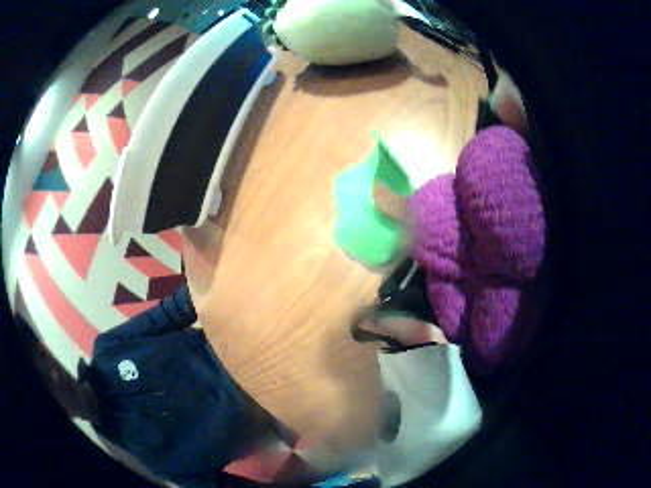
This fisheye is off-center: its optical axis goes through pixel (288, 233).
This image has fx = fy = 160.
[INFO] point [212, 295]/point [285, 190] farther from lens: point [212, 295]
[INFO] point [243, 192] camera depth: 18.9 cm
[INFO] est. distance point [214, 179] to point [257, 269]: 12.4 cm
